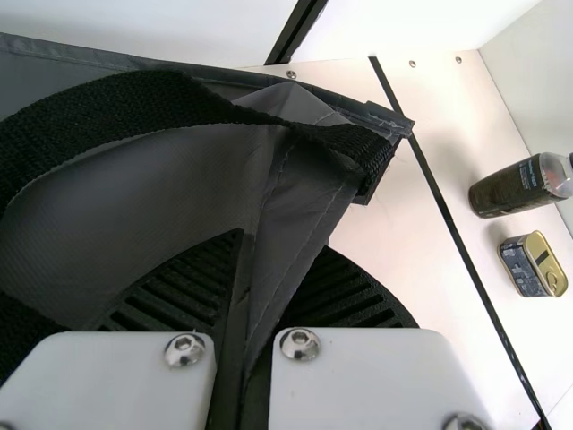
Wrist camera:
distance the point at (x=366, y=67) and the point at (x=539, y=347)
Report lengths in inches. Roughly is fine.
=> About 20 inches, straight-line.
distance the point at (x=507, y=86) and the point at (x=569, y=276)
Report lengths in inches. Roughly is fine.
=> About 15 inches, straight-line.
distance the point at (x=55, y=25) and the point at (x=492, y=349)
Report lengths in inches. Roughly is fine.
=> About 25 inches, straight-line.
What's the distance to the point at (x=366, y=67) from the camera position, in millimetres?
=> Roughly 559 millimetres.
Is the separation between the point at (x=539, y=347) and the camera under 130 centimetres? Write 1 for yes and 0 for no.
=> 1
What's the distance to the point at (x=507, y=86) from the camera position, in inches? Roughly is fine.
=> Estimated at 27 inches.
